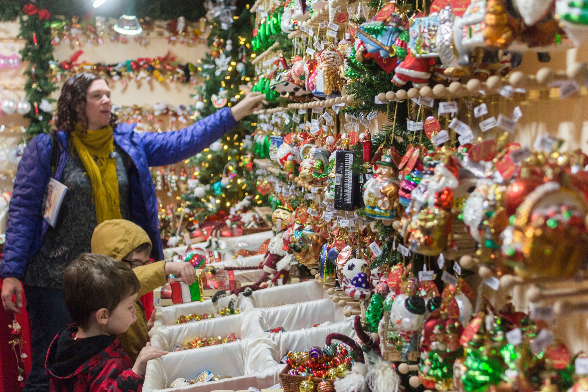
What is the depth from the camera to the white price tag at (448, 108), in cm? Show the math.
Edge pixels: (438, 108), (457, 107)
True size parallel to the image plane ≈ 4.5 cm
Size in pixels = √((457 − 438)² + (108 − 107)²) = 19 px
Focal length ≈ 500 px
Depth = focal length × true size ÷ size in pixels = 500 × 4.5 ÷ 19 = 118.4 cm
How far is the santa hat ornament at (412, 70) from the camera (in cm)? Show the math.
Edge pixels: (395, 67), (430, 76)
True size parallel to the image plane ≈ 8.0 cm
Size in pixels = √((430 − 395)² + (76 − 67)²) = 36 px
Depth = focal length × true size ÷ size in pixels = 500 × 8.0 ÷ 36 = 111.1 cm
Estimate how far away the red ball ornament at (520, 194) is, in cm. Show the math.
Edge pixels: (541, 179), (507, 214)
True size parallel to the image plane ≈ 7.7 cm
Size in pixels = √((541 − 507)² + (214 − 179)²) = 49 px
Depth = focal length × true size ÷ size in pixels = 500 × 7.7 ÷ 49 = 78.6 cm
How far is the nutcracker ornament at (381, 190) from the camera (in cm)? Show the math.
Edge pixels: (385, 153), (382, 219)
True size parallel to the image plane ≈ 16.8 cm
Size in pixels = √((385 − 382)² + (219 − 153)²) = 66 px
Depth = focal length × true size ÷ size in pixels = 500 × 16.8 ÷ 66 = 127.3 cm
